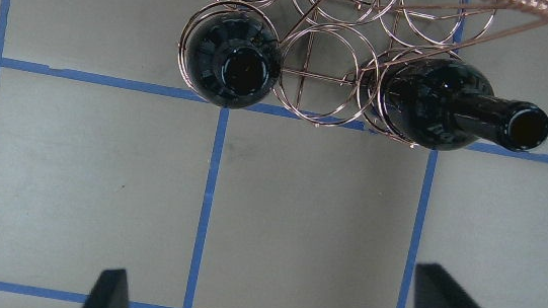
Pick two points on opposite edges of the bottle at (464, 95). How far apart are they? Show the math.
True span ≈ 6.3 cm
Edges: (463, 146), (465, 64)
Span in the image = √((465 - 463)² + (146 - 64)²) = 82 px
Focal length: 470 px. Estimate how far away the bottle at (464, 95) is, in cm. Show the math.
Depth = focal length · true span / span in the image = 470 · 6.3 / 82 = 36.1 cm
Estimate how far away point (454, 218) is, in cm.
52.3
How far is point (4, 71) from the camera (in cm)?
48.6
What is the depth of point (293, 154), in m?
0.51
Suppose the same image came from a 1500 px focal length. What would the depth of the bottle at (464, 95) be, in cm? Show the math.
Depth = focal length · true span / span in the image = 1500 · 6.3 / 82 = 115.2 cm
